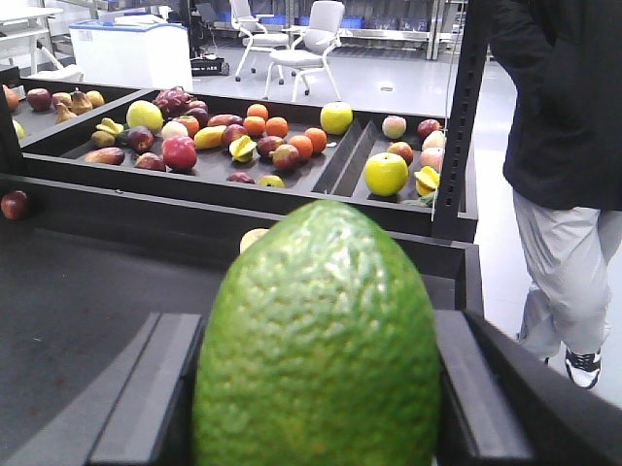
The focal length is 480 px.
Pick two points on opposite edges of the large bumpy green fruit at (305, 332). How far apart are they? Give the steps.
Physical size ≈ 4.7 cm
Edges: (205, 332), (434, 332)
Apparent size = 434 - 205 = 229 px
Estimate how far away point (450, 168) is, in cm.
86.8
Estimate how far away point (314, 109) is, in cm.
170.4
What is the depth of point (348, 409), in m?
0.086
